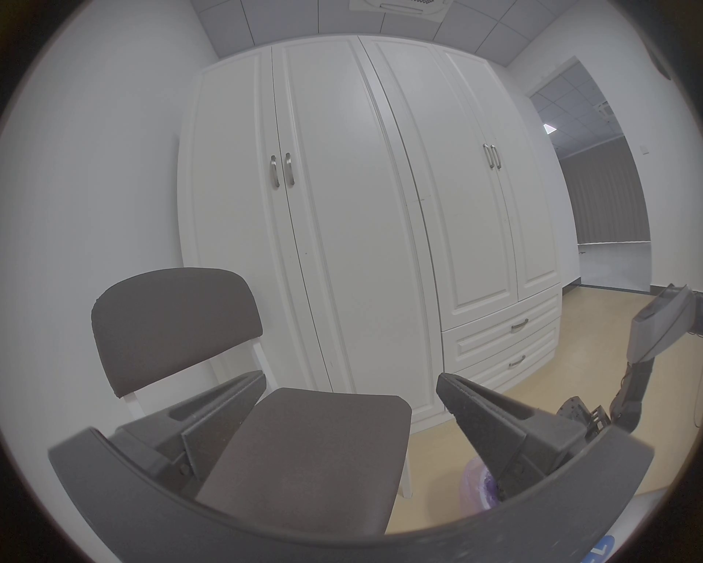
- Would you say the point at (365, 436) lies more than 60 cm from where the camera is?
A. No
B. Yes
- A
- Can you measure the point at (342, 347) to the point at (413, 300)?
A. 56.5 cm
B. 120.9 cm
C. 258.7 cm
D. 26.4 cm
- D
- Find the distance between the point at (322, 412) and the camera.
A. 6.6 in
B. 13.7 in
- B
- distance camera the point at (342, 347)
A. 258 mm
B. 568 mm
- B
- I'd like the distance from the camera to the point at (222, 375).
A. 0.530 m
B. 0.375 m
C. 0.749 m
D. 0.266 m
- A
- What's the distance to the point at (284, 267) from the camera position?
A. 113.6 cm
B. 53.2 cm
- B
